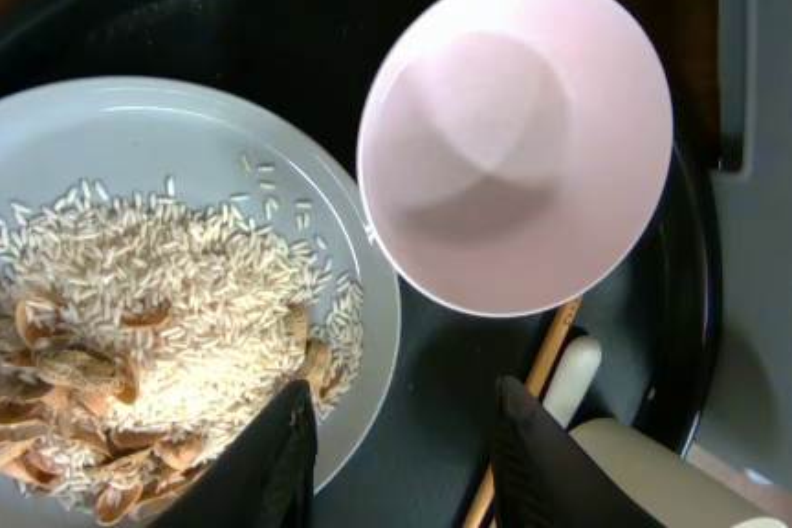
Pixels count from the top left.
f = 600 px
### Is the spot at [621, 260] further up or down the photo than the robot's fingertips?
up

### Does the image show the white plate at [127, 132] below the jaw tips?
no

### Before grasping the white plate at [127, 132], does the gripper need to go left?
yes

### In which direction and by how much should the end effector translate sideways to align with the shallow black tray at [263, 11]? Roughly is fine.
52 mm to the left

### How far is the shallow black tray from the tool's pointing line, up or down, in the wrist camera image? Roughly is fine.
38 mm up

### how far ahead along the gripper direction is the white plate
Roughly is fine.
124 mm

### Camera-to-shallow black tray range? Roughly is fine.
216 mm

